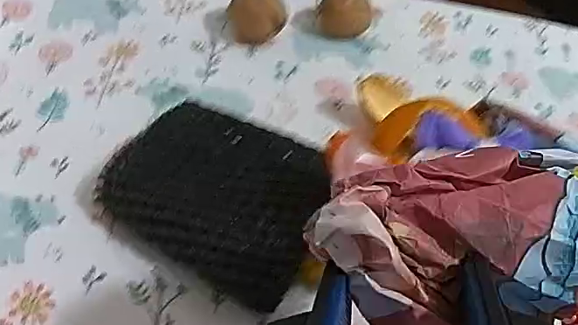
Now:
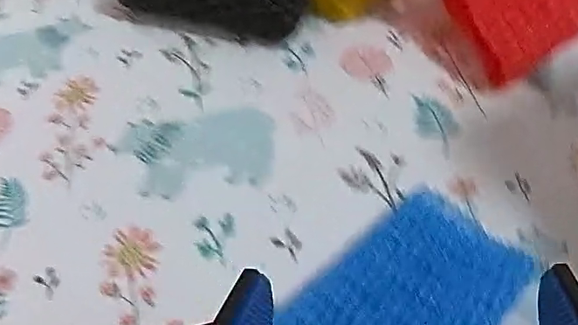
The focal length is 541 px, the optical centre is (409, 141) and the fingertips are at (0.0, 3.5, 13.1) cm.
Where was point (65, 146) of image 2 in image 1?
out of view
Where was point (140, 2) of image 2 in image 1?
[119, 216]
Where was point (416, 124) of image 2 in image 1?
out of view
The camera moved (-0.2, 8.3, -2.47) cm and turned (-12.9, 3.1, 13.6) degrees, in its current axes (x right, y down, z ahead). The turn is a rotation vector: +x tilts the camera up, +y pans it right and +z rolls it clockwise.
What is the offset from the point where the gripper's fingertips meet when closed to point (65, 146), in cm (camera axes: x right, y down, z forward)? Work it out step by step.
Match in image 1: out of view, so can't triangulate
Depth: about 18.7 cm
Right of the camera: about -14.0 cm
Down from the camera: about 0.2 cm
Offset = (right, down, depth) - fingertips = (-14.0, 0.2, 18.7) - (0.0, 3.5, 13.1) = (-14.0, -3.3, 5.6) cm
Between the fingers? no
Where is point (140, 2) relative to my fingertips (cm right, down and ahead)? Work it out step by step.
Match in image 1: (119, 216)
Lens distortion: too large to triangulate
Depth: about 23.3 cm
Right of the camera: about -13.1 cm
Down from the camera: about -6.8 cm
Offset = (right, down, depth) - fingertips = (-13.1, -6.8, 23.3) - (0.0, 3.5, 13.1) = (-13.1, -10.3, 10.2) cm
Between the fingers? no
